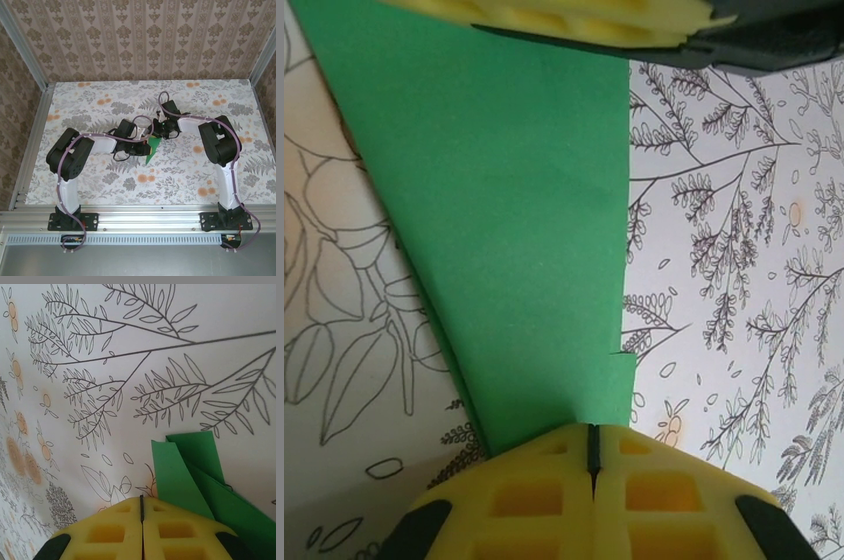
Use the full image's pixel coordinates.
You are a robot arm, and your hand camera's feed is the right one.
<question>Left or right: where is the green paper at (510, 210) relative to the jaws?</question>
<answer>left</answer>
